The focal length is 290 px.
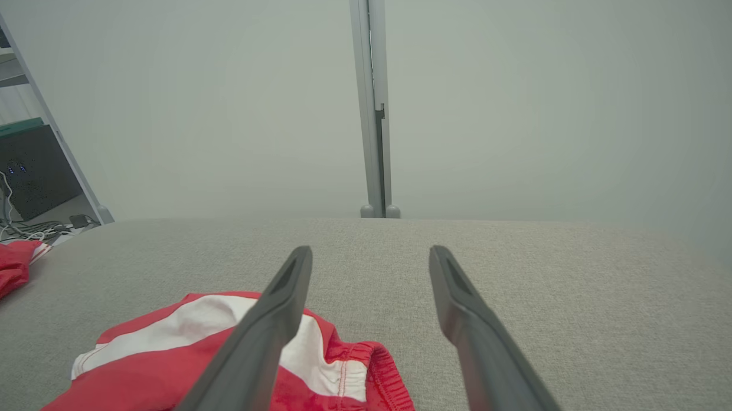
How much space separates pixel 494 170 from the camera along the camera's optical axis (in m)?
0.709

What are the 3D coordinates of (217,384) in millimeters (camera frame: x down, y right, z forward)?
(35, -29, 54)

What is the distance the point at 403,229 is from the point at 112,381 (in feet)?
1.170

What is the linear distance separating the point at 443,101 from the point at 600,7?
31.6 centimetres

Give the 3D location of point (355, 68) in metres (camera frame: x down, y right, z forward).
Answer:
(-0.306, -0.025, 0.674)

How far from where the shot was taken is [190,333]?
0.214 meters

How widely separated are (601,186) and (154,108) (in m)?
1.161

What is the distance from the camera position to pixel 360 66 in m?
0.671

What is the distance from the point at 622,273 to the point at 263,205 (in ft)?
2.724

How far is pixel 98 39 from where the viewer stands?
0.749 m

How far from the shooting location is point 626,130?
61.3 centimetres

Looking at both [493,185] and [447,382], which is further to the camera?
[493,185]

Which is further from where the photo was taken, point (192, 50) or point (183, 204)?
point (183, 204)

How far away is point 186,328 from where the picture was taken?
216 millimetres

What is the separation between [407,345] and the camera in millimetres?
244

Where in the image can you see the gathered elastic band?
(377, 357)

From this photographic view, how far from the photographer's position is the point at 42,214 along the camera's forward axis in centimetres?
170.8

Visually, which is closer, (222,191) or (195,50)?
(195,50)
